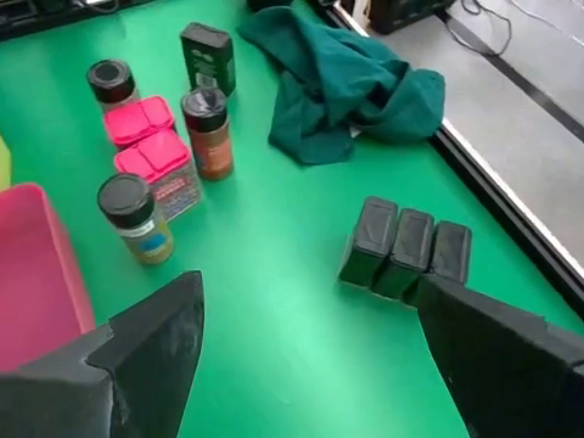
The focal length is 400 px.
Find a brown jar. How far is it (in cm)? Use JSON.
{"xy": [205, 111], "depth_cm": 37.5}
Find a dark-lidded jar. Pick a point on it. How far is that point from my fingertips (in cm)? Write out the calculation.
Where the fingertips would meet: at (314, 289), depth: about 10.9 cm
Dark-lidded jar: at (127, 200), depth: about 32.6 cm
Forward = object depth - fingertip depth = 32.6 - 10.9 = 21.7 cm
Right of the fingertips: about -13.4 cm
Down from the fingertips: about -3.7 cm
Straight-line distance = sqrt(forward^2 + right^2 + down^2) = sqrt(21.7^2 + (-13.4)^2 + (-3.7)^2) = 25.8 cm
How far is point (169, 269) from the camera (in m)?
0.412
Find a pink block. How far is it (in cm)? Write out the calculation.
Position in the image: (142, 117)
Opposite edges: (108, 133), (168, 109)
Size in pixels = sqrt((168 - 108)^2 + (133 - 109)^2) = 65 px
Real size: about 6.4 cm
Distance from the camera = focal length * real size / size in pixels = 400 * 6.4 / 65 = 39.4 cm
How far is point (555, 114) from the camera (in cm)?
176.9
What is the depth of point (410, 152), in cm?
49.4
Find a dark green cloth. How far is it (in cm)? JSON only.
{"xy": [348, 84], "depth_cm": 45.9}
